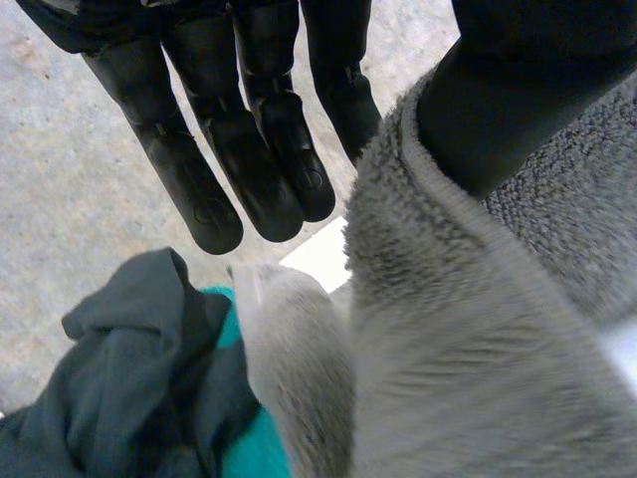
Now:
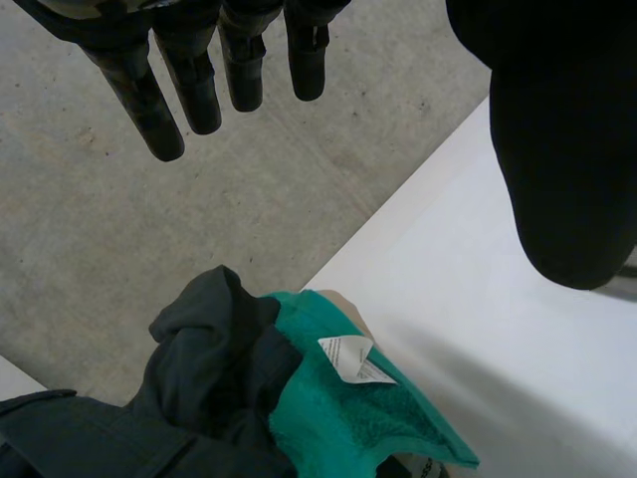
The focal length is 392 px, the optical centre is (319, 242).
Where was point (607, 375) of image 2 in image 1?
out of view
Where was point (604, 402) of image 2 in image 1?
out of view
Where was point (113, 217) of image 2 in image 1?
[46, 157]
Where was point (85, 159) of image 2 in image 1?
[15, 77]
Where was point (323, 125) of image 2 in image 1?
[316, 95]
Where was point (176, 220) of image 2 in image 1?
[126, 174]
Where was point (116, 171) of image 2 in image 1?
[57, 101]
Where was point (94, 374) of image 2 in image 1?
out of view
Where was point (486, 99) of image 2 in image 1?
hidden
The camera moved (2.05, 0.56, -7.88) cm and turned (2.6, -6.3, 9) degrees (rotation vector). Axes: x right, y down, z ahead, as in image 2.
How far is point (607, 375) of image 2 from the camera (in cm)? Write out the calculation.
Same point in image 1: out of view, so can't triangulate
Depth by eye ≈ 19.7 cm
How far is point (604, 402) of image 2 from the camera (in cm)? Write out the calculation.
Same point in image 1: out of view, so can't triangulate
Depth by eye ≈ 19.0 cm
